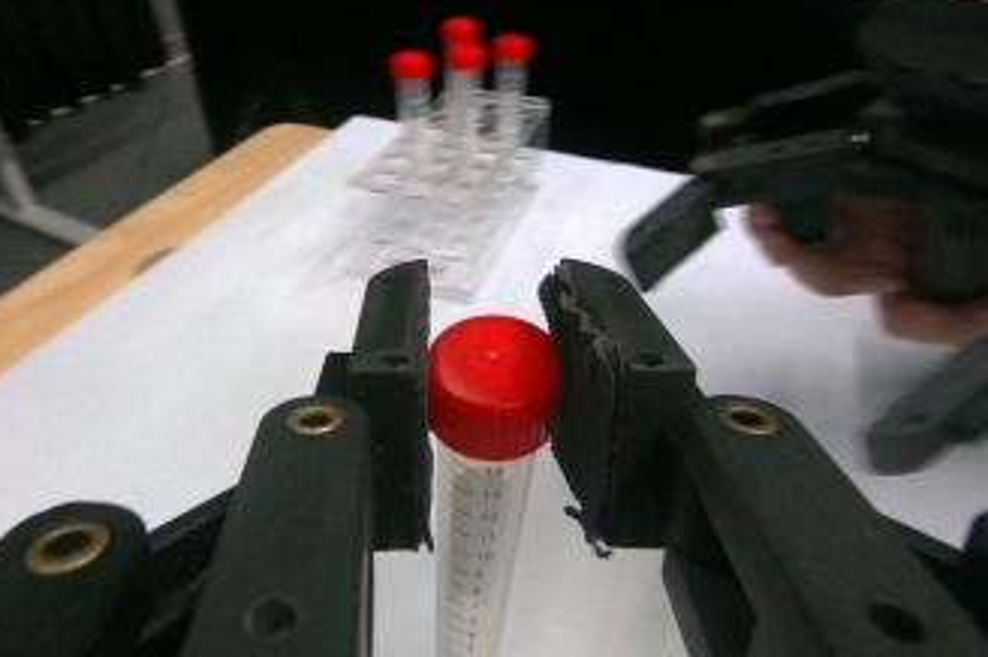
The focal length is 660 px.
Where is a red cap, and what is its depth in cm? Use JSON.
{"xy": [495, 363], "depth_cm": 9.0}
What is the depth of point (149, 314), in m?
0.41
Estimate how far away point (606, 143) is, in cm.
106.4
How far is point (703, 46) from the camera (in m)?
0.91
